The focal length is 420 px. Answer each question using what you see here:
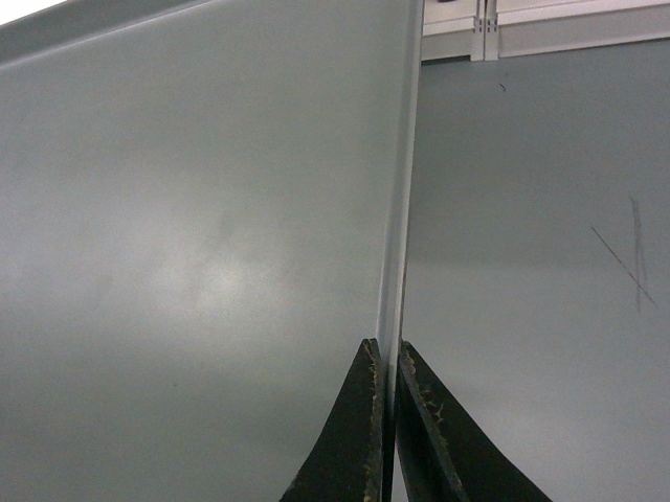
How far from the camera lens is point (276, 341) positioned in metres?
0.117

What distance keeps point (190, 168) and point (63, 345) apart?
0.256 feet

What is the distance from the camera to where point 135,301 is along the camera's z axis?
0.142 meters

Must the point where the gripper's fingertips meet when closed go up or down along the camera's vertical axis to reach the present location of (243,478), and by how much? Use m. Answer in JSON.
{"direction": "down", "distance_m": 0.035}

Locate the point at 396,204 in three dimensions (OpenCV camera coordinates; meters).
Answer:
(0.015, -0.015, 0.117)

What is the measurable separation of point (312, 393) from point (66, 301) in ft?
0.354

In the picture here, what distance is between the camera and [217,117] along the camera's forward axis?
16.1 centimetres

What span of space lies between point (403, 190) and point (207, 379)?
0.255 ft

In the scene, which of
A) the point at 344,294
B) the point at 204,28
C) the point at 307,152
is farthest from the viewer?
the point at 204,28

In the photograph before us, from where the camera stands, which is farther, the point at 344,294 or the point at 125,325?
the point at 125,325

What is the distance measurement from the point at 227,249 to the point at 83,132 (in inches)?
4.56

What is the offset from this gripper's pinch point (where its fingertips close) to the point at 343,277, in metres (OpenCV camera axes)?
(-0.008, -0.017, 0.016)

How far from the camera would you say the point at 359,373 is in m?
0.082

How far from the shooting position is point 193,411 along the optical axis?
4.70 inches

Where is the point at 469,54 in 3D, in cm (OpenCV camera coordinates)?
(42.7, -68.0, 139.8)

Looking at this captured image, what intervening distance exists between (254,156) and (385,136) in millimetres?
47

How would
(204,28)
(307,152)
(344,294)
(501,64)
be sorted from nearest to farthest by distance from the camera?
(344,294) < (307,152) < (204,28) < (501,64)

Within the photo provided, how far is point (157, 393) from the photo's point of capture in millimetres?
126

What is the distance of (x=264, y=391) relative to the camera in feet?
0.372

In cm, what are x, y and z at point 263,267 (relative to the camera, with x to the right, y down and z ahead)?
(-2.4, 0.3, 12.8)

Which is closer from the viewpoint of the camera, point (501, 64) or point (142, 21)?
point (142, 21)

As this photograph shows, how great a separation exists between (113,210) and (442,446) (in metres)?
0.151

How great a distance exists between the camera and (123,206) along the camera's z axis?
0.532ft

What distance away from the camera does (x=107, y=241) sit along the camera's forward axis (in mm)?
159

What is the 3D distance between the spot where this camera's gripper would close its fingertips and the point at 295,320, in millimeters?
28

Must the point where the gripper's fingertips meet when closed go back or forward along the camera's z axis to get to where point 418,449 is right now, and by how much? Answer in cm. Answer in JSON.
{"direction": "back", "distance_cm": 2.6}

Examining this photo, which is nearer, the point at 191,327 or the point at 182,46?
the point at 191,327
